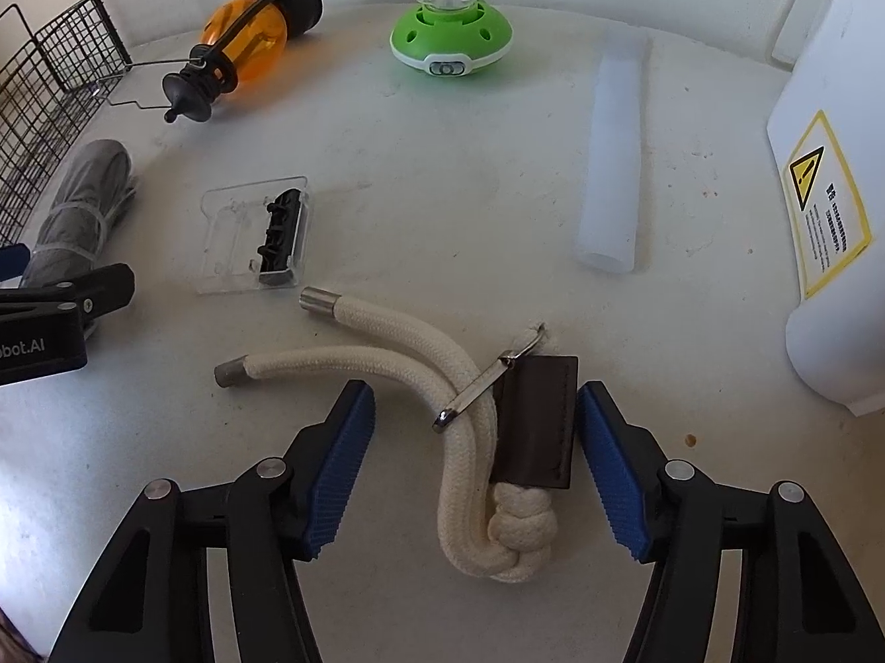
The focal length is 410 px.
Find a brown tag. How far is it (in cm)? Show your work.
Location: (535, 394)
Edge pixels: (498, 419), (573, 423)
Size in pixels = √((573 − 498)² + (423 − 419)²) = 75 px
Real size ≈ 2.1 cm
Depth = focal length × real size ÷ size in pixels = 410 × 2.1 ÷ 75 = 11.5 cm
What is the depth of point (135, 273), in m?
0.144
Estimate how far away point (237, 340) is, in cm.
13.2
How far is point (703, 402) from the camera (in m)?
0.121
